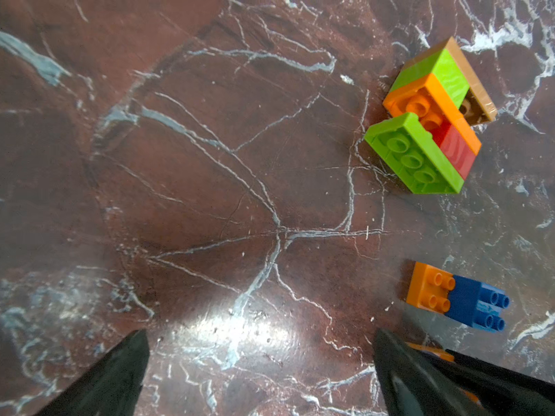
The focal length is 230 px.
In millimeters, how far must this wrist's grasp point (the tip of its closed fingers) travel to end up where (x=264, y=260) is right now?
49

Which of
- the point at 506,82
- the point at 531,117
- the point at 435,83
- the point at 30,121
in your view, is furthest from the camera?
the point at 531,117

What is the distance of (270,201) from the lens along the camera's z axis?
0.14m

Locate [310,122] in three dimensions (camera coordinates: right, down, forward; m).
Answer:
(0.021, -0.051, 0.150)

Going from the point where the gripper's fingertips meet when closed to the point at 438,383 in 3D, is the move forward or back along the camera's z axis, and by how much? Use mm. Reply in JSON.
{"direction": "back", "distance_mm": 27}

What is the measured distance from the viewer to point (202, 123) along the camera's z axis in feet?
0.40

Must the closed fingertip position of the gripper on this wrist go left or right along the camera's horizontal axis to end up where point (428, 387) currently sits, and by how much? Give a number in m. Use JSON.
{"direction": "right", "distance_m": 0.050}

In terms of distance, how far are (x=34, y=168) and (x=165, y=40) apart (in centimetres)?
8.2

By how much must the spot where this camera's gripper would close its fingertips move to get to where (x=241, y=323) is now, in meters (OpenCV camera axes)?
(-0.014, 0.013, 0.040)

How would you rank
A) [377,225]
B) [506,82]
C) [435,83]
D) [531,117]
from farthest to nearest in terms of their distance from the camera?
[531,117] > [506,82] > [377,225] > [435,83]

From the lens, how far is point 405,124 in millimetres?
140

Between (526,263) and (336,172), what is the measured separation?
0.26 m

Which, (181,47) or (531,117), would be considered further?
(531,117)

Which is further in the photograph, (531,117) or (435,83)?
(531,117)

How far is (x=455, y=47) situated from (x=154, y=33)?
178mm

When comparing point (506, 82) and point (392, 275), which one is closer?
point (392, 275)

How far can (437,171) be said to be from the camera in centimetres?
15.6

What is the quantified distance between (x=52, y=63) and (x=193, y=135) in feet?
0.21

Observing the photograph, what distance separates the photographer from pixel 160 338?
0.383ft

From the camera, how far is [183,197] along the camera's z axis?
11.9 centimetres

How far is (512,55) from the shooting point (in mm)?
240

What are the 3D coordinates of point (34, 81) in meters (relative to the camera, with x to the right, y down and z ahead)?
(-0.104, -0.051, 0.091)

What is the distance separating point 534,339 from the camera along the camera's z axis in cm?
28.3

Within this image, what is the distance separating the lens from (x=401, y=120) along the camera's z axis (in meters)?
0.14

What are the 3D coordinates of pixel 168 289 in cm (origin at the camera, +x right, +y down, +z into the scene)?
(-5.7, 4.0, 11.8)

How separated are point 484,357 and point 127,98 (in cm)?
35.8

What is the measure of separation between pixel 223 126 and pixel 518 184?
0.987 ft
